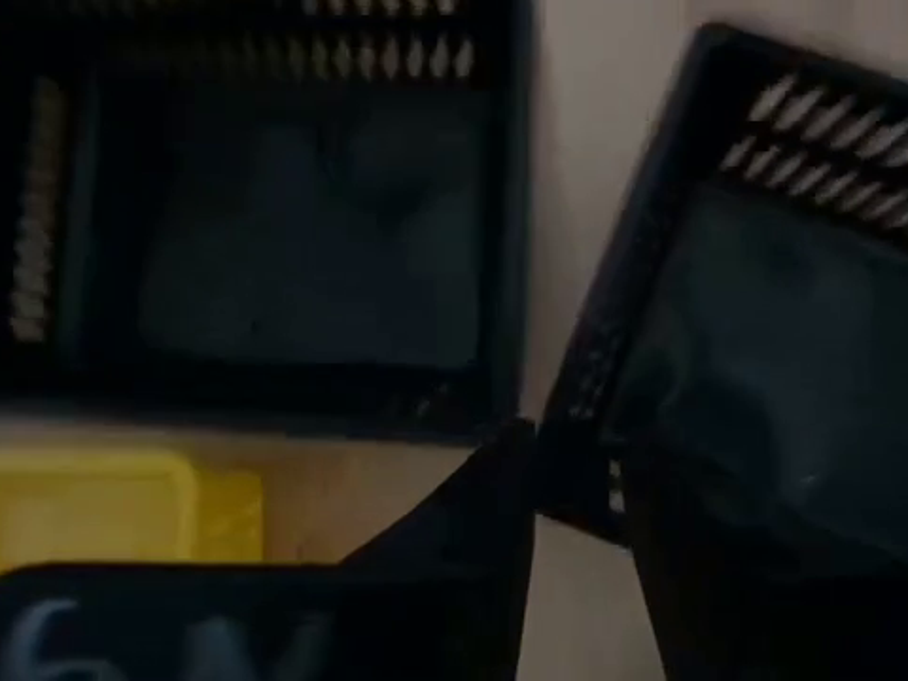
Q: up or down, tool frame, gripper line to the black basket at column 231, row 239, how far
I need it in cm.
A: Up by 2.1 centimeters.
Q: To aim straight at the yellow basket at column 25, row 507, how far up or down in the gripper frame should the gripper travel in cm?
A: Down by 5.7 centimeters.
Q: How far in front of the tool tip does the black basket at column 231, row 239 sit along the tool axis, ignoring sideways offset in cm?
A: 9.8 centimeters.
Q: L/R offset to the yellow basket at column 25, row 507 from the tips in cm?
A: Left by 16.9 centimeters.
Q: How far is the yellow basket at column 25, row 507 from me, looking through this camera in cm?
A: 19.0 centimeters.
Q: If you want to line up with the black basket at column 231, row 239, is it a left or a right move?
A: Left.
